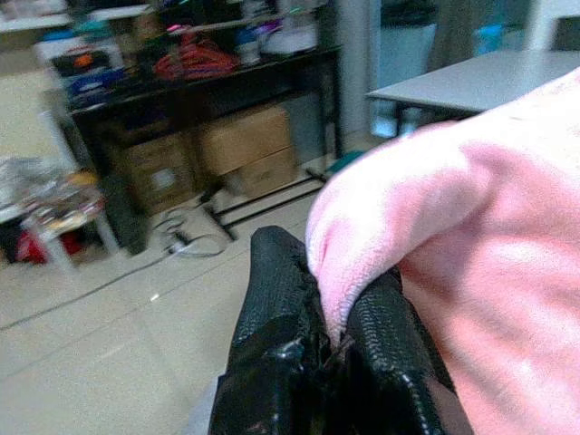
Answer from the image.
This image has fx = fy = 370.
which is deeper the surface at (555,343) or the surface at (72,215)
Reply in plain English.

The more distant is the surface at (72,215).

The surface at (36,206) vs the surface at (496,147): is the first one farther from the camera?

yep

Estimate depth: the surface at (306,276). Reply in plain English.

Roughly 0.069 m.

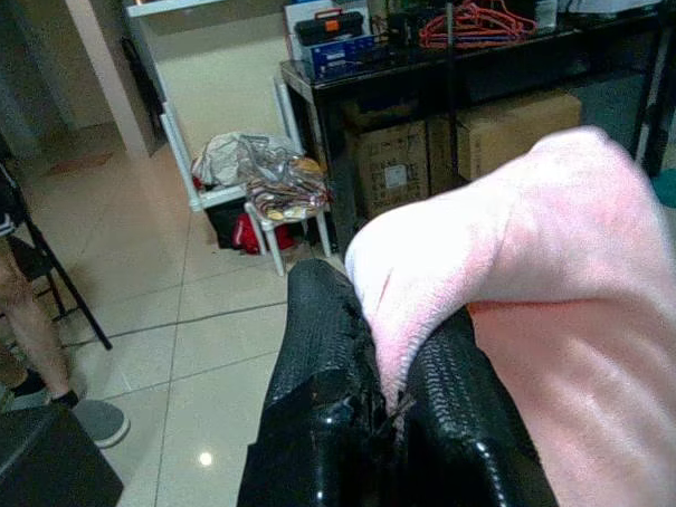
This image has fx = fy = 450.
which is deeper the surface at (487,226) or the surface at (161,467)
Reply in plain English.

The more distant is the surface at (161,467).

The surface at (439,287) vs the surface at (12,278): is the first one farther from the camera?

nope

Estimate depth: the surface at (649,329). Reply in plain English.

Roughly 0.118 m.

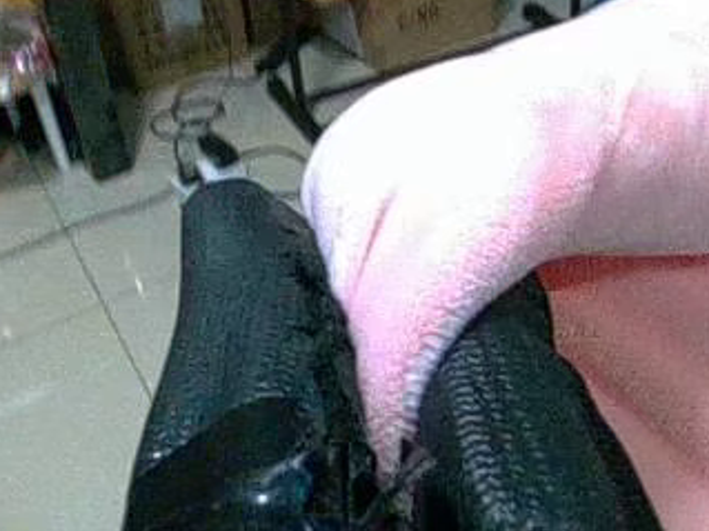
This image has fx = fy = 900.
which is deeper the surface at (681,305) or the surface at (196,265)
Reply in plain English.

The more distant is the surface at (681,305).

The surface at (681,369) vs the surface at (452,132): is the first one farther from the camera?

yep

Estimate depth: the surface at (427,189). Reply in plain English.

Roughly 0.071 m.

